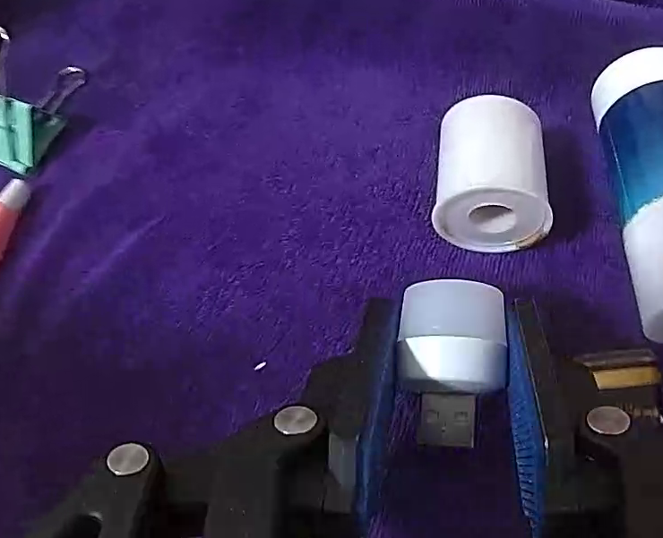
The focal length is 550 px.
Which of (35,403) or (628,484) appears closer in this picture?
(628,484)

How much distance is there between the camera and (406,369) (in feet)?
0.366

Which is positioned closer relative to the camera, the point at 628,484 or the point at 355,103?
the point at 628,484

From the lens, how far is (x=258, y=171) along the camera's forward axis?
16.9 centimetres

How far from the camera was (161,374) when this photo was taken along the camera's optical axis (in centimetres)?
14.4

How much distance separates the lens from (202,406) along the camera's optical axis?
0.138 m

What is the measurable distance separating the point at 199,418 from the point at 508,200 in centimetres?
9.4

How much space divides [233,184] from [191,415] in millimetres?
71

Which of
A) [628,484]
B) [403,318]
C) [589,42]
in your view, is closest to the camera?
[628,484]

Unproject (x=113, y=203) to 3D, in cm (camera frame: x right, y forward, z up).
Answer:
(-7.4, 17.4, 1.9)

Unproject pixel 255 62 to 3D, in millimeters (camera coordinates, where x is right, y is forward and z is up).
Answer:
(-29, 187, 72)

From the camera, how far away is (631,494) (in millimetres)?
61

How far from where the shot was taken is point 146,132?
0.187m

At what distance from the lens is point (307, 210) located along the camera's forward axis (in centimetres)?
15.9

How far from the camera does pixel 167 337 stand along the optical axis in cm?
14.8

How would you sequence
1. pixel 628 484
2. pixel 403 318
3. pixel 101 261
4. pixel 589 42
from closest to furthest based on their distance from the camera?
1. pixel 628 484
2. pixel 403 318
3. pixel 589 42
4. pixel 101 261

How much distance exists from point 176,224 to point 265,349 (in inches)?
2.01

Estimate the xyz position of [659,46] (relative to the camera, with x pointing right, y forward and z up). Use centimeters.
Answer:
(9.4, 13.0, 6.3)

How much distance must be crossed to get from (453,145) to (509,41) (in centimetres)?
4.7

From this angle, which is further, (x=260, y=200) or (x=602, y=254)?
(x=260, y=200)

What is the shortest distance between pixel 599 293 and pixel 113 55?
0.659 ft

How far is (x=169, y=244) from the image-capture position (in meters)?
0.163
